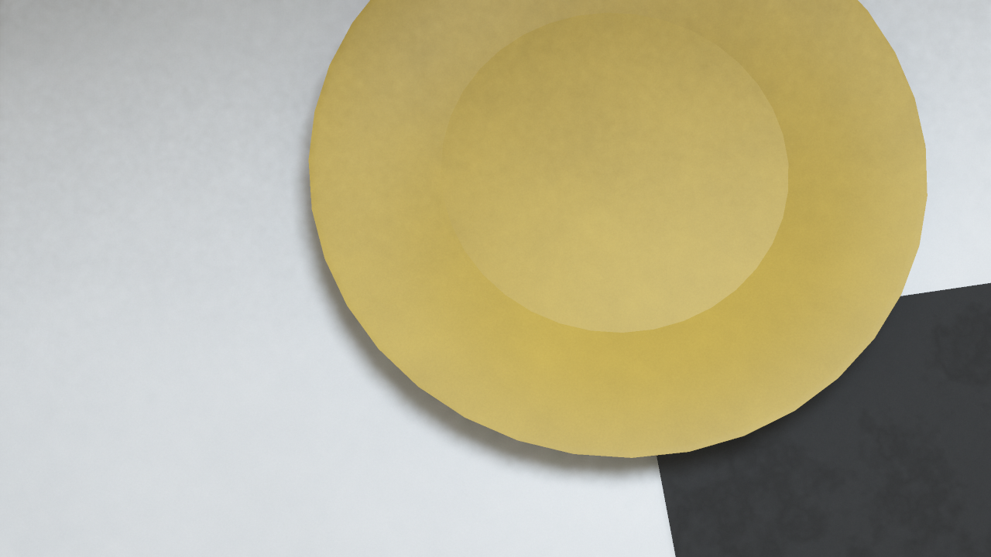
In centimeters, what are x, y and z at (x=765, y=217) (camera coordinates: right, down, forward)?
(11.0, -2.5, 55.9)

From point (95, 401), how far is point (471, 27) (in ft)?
0.721

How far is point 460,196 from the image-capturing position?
56.4 cm

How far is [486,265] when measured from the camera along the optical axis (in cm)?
55.4

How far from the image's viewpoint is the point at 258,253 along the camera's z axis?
563 millimetres

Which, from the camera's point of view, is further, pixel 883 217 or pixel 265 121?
pixel 265 121

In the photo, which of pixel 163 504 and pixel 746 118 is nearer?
pixel 163 504

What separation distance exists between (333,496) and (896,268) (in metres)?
0.238

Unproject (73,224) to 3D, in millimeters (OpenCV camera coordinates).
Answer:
(-176, -22, 568)

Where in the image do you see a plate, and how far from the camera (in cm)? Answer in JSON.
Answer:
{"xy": [618, 207], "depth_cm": 56.1}

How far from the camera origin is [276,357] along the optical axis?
548mm

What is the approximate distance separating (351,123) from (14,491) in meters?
0.198

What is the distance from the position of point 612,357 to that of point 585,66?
130 mm

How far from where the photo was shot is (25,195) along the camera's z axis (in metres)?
0.573

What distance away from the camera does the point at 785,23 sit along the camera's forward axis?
0.579m

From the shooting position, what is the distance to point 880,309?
1.745ft

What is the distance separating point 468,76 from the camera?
581 mm
